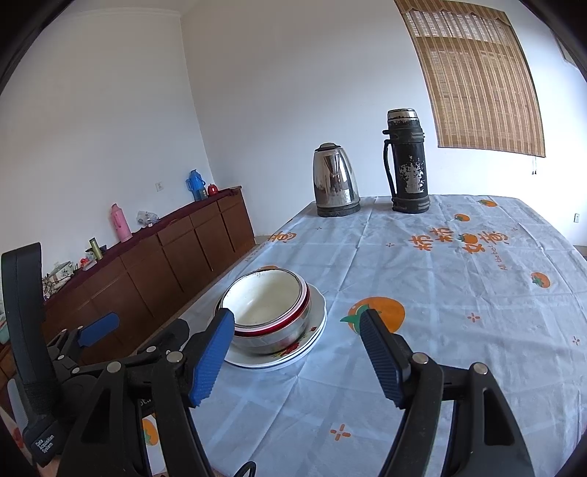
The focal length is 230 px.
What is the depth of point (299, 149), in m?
2.045
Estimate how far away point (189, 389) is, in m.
0.065
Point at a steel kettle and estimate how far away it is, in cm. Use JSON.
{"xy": [335, 184], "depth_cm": 72.6}
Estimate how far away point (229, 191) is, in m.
2.460
